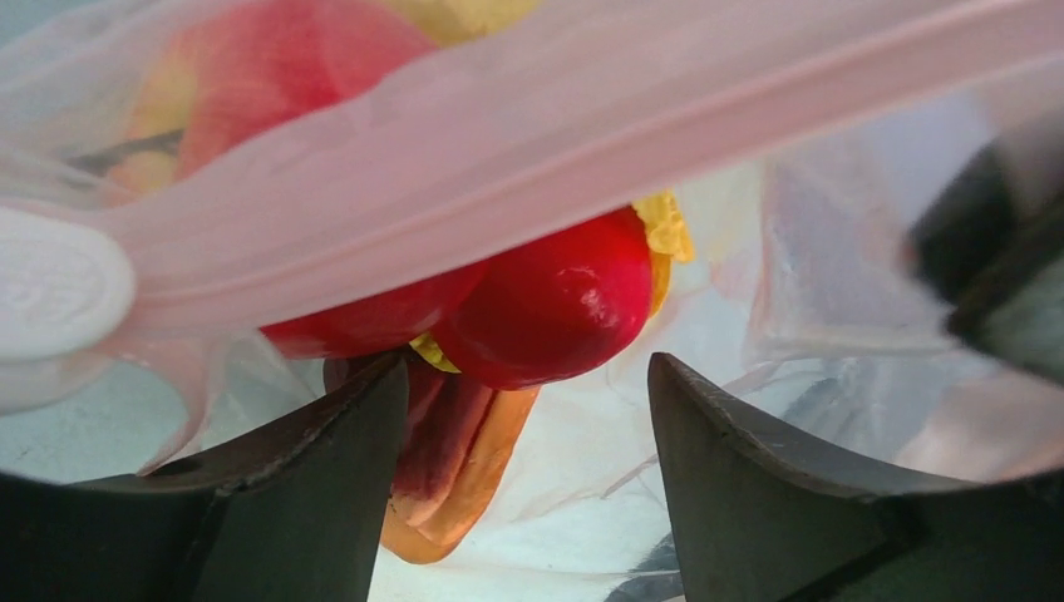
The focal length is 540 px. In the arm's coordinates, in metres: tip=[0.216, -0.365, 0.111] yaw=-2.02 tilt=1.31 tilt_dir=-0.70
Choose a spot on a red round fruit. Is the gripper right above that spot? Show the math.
Red round fruit: pixel (552, 301)
Spot straight below the gripper: (526, 366)
Offset right in the picture ≈ -0.016 m (measured in the arm's xy plane; from this camera angle, the point appears right of the landing spot)
Offset up in the picture ≈ 0.009 m
Picture right, in the arm's axes = (cos(yaw), sin(yaw)) = (cos(-2.02), sin(-2.02)) = (-0.434, -0.901)
Picture up, in the arm's axes = (-sin(yaw), cos(yaw)) = (0.901, -0.434)
Move = offset right × picture right + offset up × picture up = -0.016 × (-0.434, -0.901) + 0.009 × (0.901, -0.434) = (0.015, 0.011) m
New position = tip + move = (0.216, -0.365) + (0.015, 0.011) = (0.231, -0.354) m
Distance to move = √(0.015² + 0.011²) = 0.019 m
Lined up (within 0.02 m)? 0.019 < 0.02, so yes
